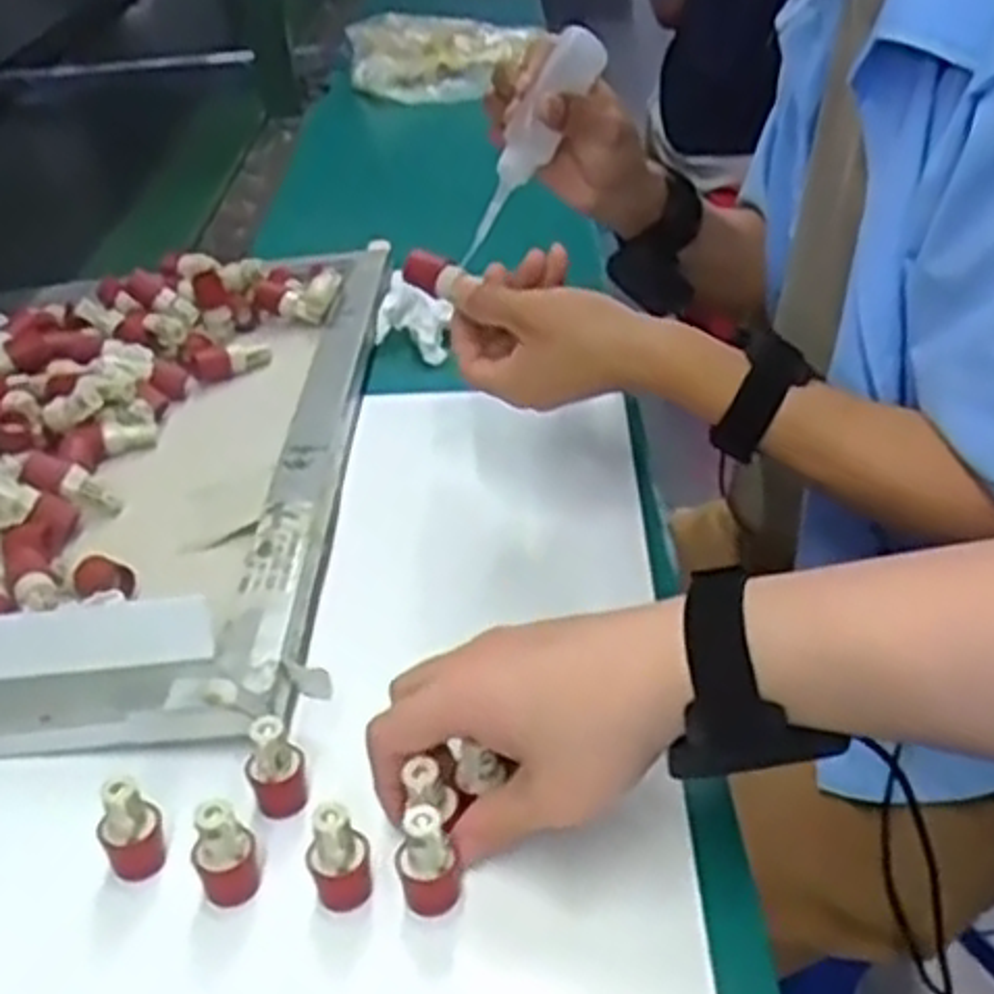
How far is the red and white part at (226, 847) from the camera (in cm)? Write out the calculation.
Endpoints: (214, 800), (232, 907)
Actual span ≈ 4.1 cm
Span in pixels = sqrt((232 - 214)^2 + (907 - 800)^2) = 109 px
Focal length ≈ 1170 px
Distance = focal length * actual span / span in pixels = 1170 * 4.1 / 109 = 44.0 cm
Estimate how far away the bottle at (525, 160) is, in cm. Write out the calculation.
Endpoints: (593, 32), (459, 264)
Actual span ≈ 15.2 cm
Span in pixels = sqrt((593 - 459)^2 + (264 - 32)^2) = 268 px
Distance = focal length * actual span / span in pixels = 1170 * 15.2 / 268 = 66.4 cm
